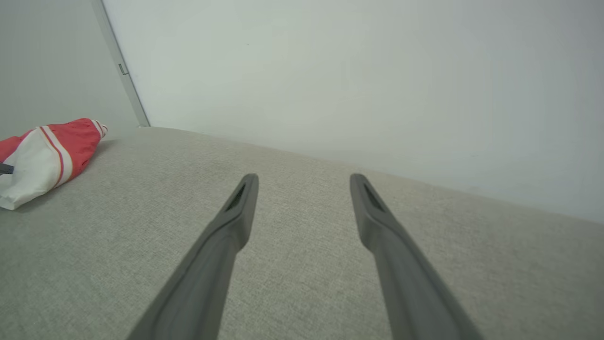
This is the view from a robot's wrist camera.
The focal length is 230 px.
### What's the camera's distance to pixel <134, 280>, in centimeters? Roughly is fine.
Relative to the camera, pixel <134, 280> sits at a depth of 18 centimeters.

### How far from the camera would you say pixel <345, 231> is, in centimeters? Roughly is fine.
The z-distance from the camera to pixel <345, 231> is 22 centimeters.

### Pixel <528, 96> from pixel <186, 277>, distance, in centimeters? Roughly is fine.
A string stretched from pixel <528, 96> to pixel <186, 277> would measure 49 centimeters.

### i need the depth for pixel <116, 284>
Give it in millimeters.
Measured from the camera, pixel <116, 284> is 182 millimeters away.

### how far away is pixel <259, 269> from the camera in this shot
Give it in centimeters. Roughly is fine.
Pixel <259, 269> appears at a camera distance of 19 centimeters.

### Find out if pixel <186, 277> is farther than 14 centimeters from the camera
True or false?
false

